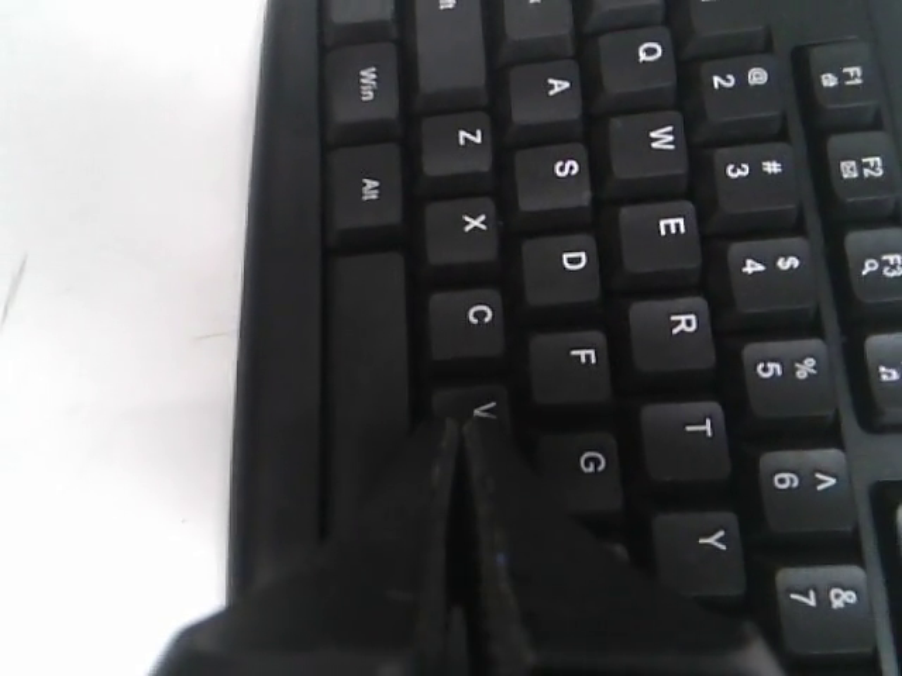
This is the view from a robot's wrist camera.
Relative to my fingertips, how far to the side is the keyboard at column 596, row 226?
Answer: 27 millimeters right
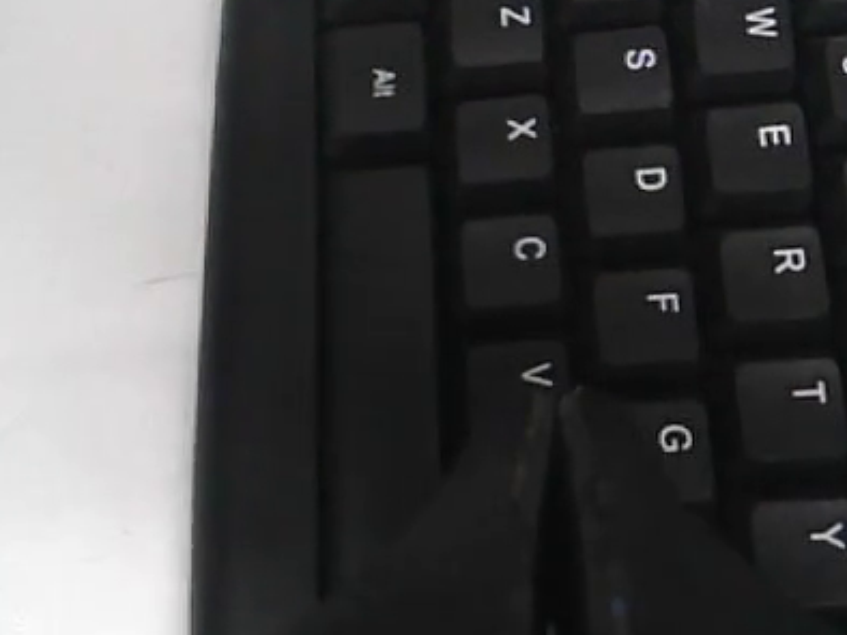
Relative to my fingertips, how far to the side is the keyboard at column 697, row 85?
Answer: 23 millimeters right
